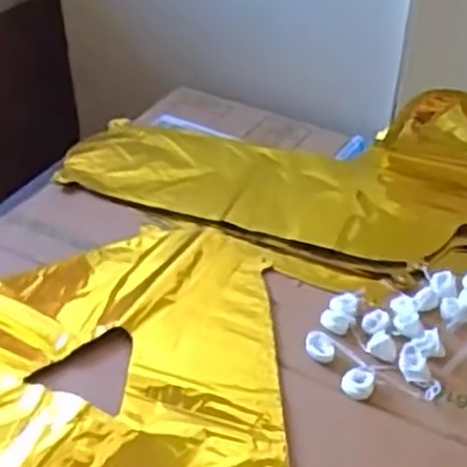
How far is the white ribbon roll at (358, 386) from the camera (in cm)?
50.6
